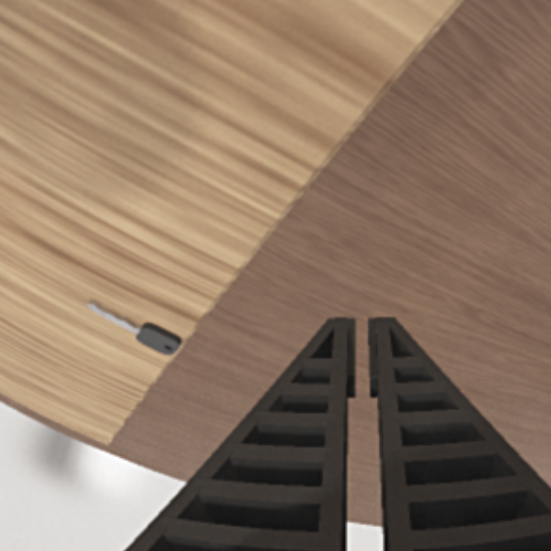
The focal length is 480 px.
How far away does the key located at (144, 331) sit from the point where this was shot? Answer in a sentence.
The depth is 8.2 inches.
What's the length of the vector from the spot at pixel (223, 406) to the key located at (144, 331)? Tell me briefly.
Looks like 81.3 inches.
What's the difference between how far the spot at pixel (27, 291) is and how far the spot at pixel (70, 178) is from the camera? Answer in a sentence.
I'd say 2.9 inches.
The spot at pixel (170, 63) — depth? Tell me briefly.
4.1 inches or so.
